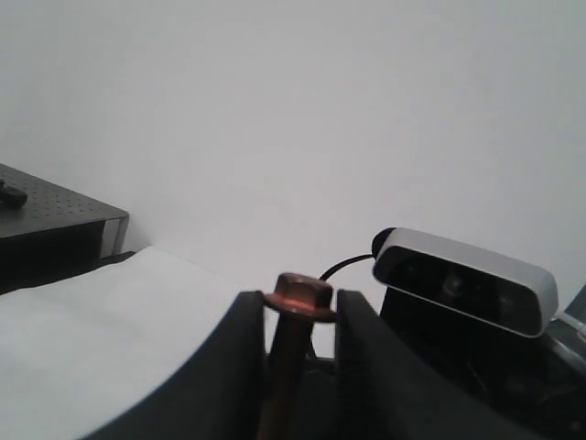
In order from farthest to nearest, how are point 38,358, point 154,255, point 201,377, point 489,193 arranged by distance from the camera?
point 154,255
point 489,193
point 38,358
point 201,377

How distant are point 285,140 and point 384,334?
673mm

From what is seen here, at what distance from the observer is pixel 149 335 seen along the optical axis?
0.557 metres

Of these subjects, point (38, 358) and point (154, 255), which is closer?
point (38, 358)

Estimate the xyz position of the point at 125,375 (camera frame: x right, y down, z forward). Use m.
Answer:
(-0.173, 0.181, 0.472)

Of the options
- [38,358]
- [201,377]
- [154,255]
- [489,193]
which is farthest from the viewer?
[154,255]

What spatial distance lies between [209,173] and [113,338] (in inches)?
13.40

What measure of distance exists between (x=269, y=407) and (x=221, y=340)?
0.107 feet

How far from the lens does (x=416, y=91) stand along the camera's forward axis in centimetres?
69.6

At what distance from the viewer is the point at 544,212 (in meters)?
0.669

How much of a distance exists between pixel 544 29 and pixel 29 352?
2.490 ft

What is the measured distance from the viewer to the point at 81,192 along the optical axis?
862 millimetres

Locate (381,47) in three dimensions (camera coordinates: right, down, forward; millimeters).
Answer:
(136, -237, 701)

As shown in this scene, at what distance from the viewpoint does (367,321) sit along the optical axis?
0.318 ft

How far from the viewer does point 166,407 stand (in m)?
0.068

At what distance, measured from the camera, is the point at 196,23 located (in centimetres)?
76.6

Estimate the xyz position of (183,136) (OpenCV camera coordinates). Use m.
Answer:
(-0.193, -0.113, 0.796)

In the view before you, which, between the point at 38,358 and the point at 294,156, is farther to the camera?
the point at 294,156

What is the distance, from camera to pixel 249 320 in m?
0.098

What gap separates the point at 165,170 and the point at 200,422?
30.87 inches

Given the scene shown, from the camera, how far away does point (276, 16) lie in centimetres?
73.2

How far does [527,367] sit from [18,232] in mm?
609

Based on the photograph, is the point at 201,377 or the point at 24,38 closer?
the point at 201,377
